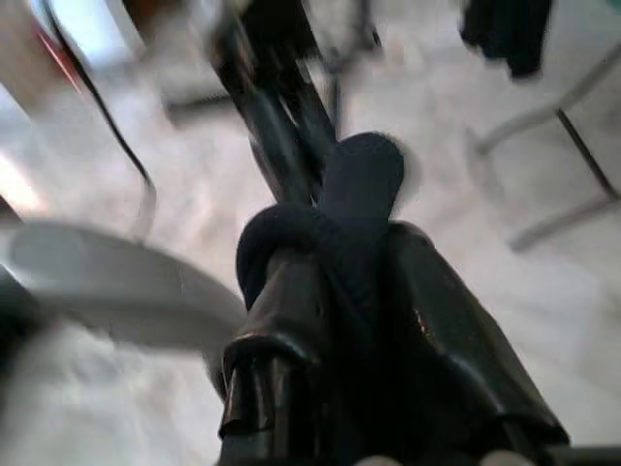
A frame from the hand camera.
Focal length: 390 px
The distance between the camera and the point at (105, 278) comes out to 283 mm.
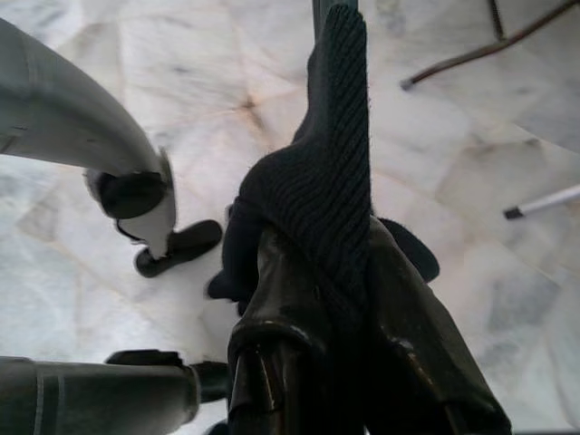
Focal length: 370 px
The distance between the camera and the point at (356, 214) comes out to 63 mm.
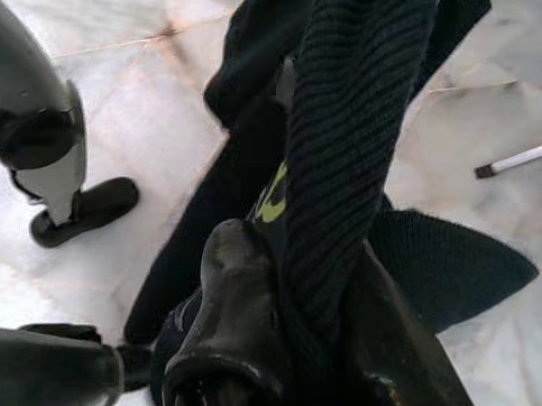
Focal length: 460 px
The distance between the camera and the point at (511, 45) comes out to 1005 mm.
